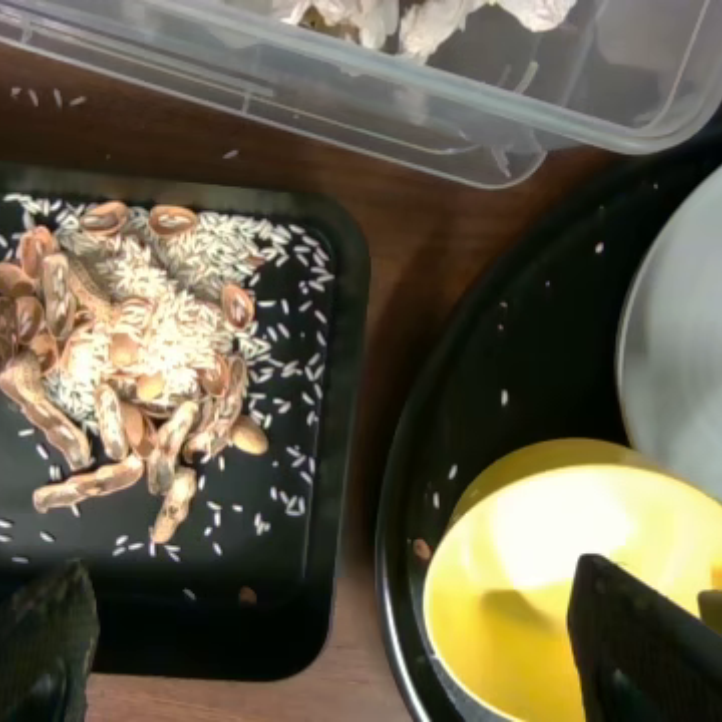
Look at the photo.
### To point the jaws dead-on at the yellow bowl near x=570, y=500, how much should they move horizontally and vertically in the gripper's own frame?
9.9 cm right and 10.1 cm down

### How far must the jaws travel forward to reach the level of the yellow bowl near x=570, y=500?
Around 15.1 cm

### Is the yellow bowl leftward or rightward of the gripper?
Right

